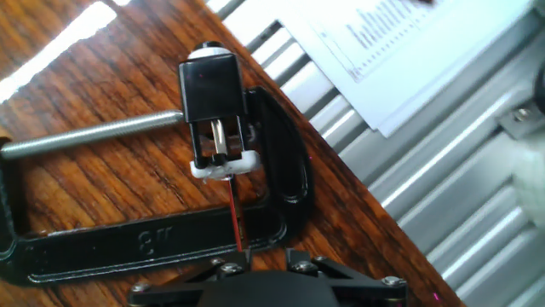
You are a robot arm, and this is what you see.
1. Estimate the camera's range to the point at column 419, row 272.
The depth is 33.4 centimetres.
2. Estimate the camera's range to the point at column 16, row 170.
The depth is 34.0 centimetres.
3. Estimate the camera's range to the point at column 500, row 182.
The depth is 33.7 centimetres.
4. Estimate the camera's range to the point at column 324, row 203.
The depth is 33.9 centimetres.
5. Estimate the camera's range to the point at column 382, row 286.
The depth is 11.9 centimetres.
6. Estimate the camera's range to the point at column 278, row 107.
The depth is 32.3 centimetres.
